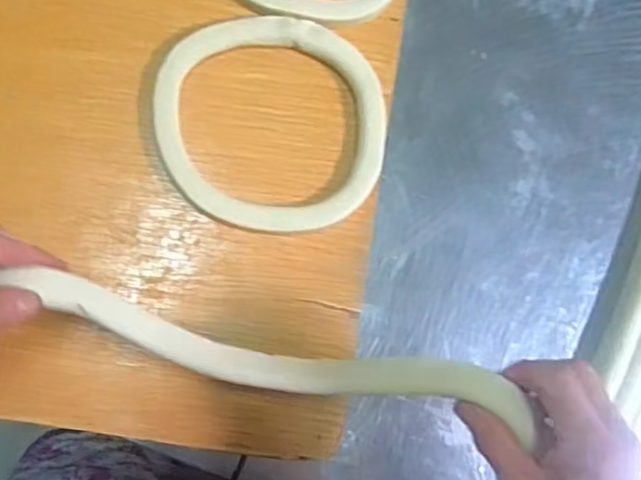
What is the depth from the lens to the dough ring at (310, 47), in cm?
50.3
